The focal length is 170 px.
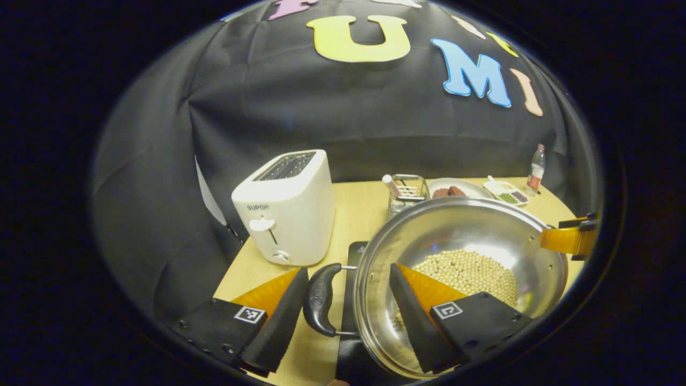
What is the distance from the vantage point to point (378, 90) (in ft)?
1.365

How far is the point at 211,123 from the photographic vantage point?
433mm

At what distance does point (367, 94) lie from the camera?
42.4 cm

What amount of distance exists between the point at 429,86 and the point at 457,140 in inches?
9.08

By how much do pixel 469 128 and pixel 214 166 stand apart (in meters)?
0.961

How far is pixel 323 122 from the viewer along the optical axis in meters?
0.475

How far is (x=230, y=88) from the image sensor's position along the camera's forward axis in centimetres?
37.3

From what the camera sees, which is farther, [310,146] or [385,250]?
[310,146]

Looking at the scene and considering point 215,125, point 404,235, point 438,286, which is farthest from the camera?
point 215,125

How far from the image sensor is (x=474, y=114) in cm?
41.0

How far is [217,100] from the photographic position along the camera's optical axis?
1.277ft

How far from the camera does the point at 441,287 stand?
8.8cm

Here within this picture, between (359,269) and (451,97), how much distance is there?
2.038 ft

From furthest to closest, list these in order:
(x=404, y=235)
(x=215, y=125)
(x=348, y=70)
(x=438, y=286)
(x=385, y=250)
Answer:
1. (x=215, y=125)
2. (x=348, y=70)
3. (x=404, y=235)
4. (x=385, y=250)
5. (x=438, y=286)

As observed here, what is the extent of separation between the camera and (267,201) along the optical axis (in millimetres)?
194

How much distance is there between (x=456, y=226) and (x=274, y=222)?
0.259 meters

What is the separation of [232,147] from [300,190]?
493mm

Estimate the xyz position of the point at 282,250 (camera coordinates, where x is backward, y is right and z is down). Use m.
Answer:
(-0.242, -0.094, 0.095)

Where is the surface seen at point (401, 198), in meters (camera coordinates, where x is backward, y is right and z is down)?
(-0.298, 0.105, 0.004)

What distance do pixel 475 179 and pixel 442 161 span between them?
17.8cm

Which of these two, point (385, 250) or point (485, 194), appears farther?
point (485, 194)

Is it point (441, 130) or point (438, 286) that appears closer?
point (438, 286)

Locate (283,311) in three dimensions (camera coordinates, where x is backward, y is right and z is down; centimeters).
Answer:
(-7.2, -3.4, 7.4)
